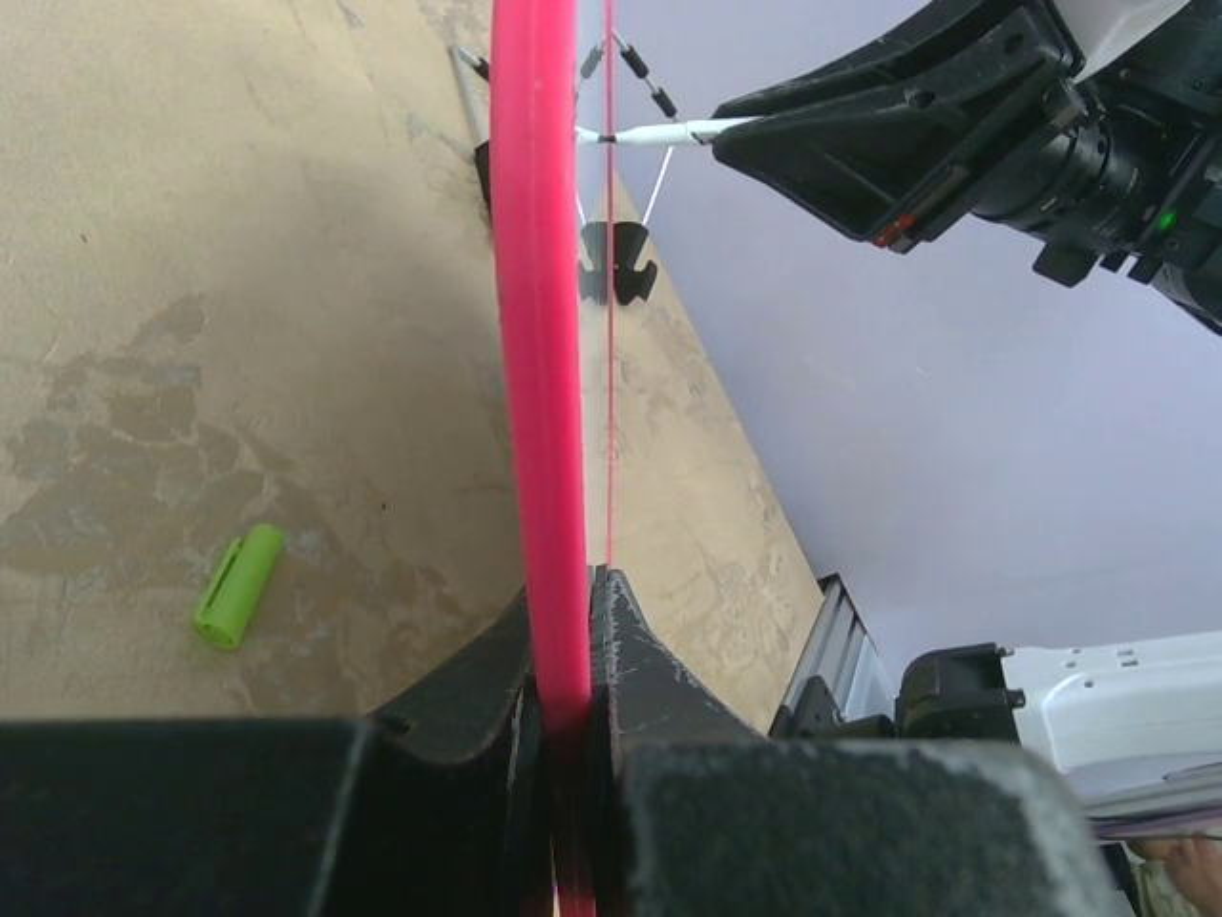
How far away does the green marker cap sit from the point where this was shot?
The depth is 9 inches.
